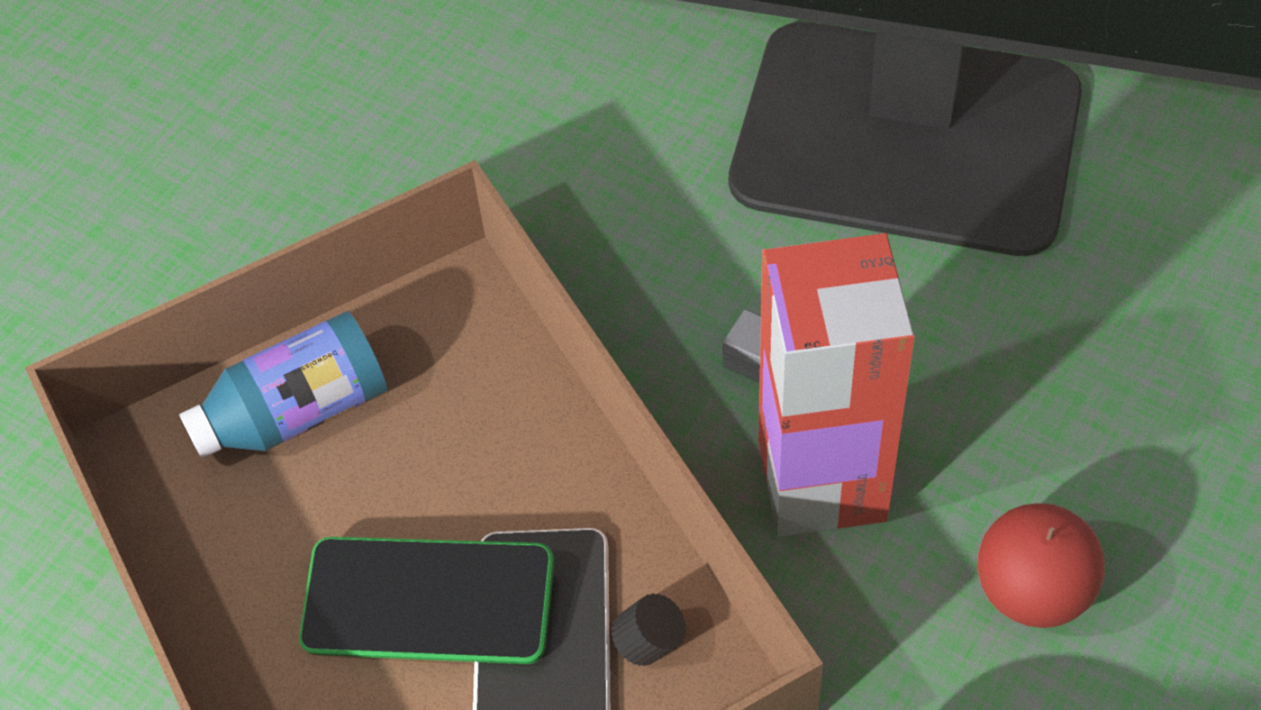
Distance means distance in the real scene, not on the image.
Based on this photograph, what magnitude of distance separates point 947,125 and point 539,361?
324 millimetres

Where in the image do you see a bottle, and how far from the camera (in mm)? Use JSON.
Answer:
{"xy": [287, 389], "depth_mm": 1065}

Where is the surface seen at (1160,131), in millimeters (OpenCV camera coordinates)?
(359, -151, 1211)

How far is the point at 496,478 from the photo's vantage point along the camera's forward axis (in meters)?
1.08

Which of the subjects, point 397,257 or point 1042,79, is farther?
point 1042,79

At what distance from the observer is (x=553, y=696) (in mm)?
993

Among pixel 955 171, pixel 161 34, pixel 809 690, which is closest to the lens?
pixel 809 690

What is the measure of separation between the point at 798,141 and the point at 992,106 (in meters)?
0.14

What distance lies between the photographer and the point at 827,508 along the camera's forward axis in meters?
1.03

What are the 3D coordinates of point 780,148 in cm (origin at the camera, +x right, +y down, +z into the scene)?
(10.1, -14.0, 120.6)

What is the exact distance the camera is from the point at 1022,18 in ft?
3.59

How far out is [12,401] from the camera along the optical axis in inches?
44.66

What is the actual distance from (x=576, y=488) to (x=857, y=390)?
219mm

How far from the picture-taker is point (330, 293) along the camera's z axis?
3.757ft

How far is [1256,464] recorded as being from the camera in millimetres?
1066

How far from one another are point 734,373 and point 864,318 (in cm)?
22.7

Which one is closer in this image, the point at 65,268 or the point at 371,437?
the point at 371,437

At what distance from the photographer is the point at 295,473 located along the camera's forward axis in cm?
109.1

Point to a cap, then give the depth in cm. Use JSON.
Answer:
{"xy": [648, 629], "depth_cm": 98.4}
